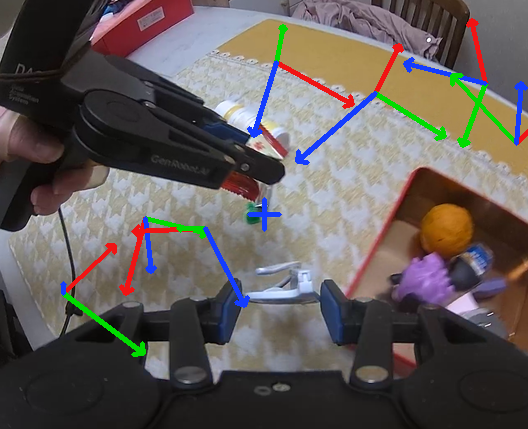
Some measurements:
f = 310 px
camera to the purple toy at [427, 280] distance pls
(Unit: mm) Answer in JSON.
{"estimate_mm": 230}
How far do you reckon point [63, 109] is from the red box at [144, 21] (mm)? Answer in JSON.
{"estimate_mm": 705}
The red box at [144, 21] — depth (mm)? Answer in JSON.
{"estimate_mm": 627}
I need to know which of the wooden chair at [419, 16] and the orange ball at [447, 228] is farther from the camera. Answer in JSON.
{"estimate": "wooden chair"}
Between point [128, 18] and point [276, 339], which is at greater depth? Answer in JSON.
{"estimate": "point [128, 18]"}
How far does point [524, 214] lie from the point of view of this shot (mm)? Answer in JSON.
{"estimate_mm": 295}
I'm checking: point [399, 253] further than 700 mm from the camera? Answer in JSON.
{"estimate": false}
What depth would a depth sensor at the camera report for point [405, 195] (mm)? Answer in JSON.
{"estimate_mm": 315}
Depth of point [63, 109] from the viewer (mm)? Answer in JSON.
{"estimate_mm": 116}
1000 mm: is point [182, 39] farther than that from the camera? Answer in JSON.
{"estimate": false}
